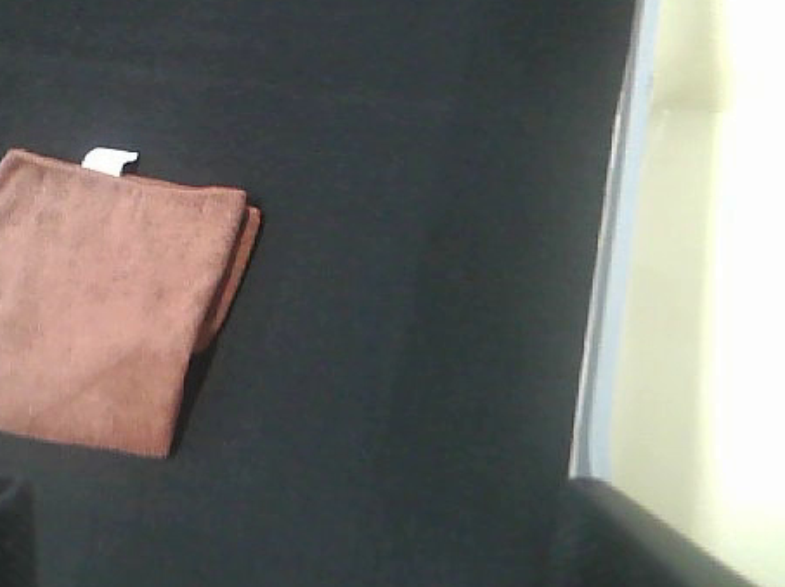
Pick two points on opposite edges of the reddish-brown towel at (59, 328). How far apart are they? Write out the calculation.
Real size ≈ 16.4 cm
Opposite edges: (28, 435), (104, 175)
Size in the image = √((104 - 28)² + (435 - 175)²) = 271 px
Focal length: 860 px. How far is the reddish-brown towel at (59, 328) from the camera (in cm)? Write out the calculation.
Distance from the camera = focal length · real size / size in the image = 860 · 16.4 / 271 = 52.0 cm
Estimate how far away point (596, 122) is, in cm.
50.3
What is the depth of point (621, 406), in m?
0.433
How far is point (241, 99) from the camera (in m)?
0.550
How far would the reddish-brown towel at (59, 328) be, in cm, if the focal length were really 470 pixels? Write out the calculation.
Distance from the camera = focal length · real size / size in the image = 470 · 16.4 / 271 = 28.4 cm
